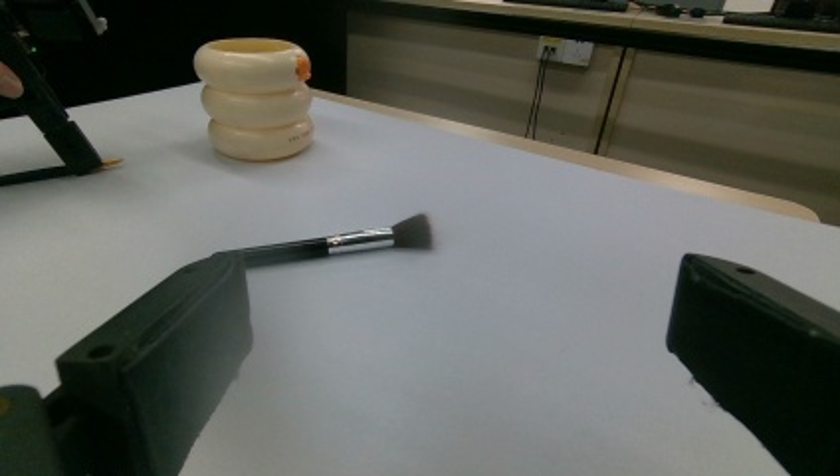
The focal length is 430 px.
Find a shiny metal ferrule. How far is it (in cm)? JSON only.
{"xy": [371, 238], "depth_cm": 29.8}
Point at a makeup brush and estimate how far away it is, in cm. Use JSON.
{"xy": [409, 233], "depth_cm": 30.4}
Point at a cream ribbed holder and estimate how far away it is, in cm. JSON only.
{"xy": [252, 70], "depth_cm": 36.7}
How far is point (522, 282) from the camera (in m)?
0.28
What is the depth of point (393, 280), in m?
0.27
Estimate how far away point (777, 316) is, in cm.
6.5
